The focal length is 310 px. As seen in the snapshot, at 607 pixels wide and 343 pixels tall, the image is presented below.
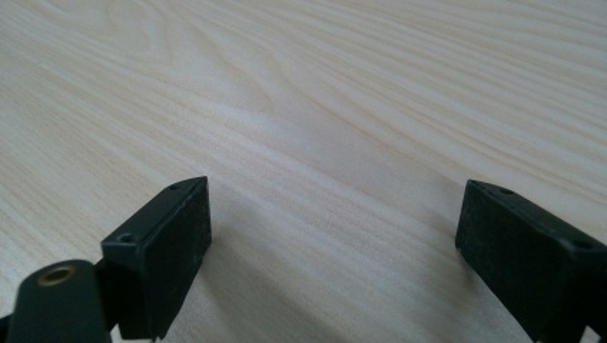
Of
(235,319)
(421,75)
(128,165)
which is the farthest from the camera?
(421,75)

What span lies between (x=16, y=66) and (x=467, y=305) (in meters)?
0.206

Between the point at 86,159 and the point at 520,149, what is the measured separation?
168mm

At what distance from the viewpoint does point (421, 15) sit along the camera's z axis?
16.1 centimetres

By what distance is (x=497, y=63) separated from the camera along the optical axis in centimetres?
14.4

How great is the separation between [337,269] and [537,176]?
8.4 centimetres

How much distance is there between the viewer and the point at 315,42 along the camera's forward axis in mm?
150

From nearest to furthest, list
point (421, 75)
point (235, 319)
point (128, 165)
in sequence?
1. point (235, 319)
2. point (128, 165)
3. point (421, 75)

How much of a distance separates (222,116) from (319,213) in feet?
0.190

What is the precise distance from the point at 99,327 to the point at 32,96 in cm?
13.6

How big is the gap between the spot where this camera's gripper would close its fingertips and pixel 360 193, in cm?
1.2

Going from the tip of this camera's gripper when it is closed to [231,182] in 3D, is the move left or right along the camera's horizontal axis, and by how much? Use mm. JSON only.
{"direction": "left", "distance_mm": 35}

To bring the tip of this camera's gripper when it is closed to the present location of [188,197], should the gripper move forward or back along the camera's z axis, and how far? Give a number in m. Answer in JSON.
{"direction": "back", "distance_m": 0.041}

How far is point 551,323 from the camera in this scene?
0.203 ft

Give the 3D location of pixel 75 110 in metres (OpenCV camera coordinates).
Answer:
(-0.095, -0.025, 0.129)

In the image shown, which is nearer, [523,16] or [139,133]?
[139,133]

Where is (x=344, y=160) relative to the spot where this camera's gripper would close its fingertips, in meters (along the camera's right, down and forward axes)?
(0.007, -0.011, 0.007)

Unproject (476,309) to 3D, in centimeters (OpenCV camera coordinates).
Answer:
(5.3, 4.2, 9.4)

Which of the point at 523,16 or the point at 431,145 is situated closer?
the point at 431,145

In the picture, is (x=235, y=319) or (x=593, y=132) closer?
(x=235, y=319)

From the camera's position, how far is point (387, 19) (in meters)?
0.159

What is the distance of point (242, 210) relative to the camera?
0.357 ft

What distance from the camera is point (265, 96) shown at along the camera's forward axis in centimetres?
13.4

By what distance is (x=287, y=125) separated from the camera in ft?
0.417

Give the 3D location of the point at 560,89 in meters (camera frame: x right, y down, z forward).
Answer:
(0.114, -0.036, 0.136)

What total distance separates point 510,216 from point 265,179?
0.076 m

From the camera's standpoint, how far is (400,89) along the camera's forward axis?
0.448ft
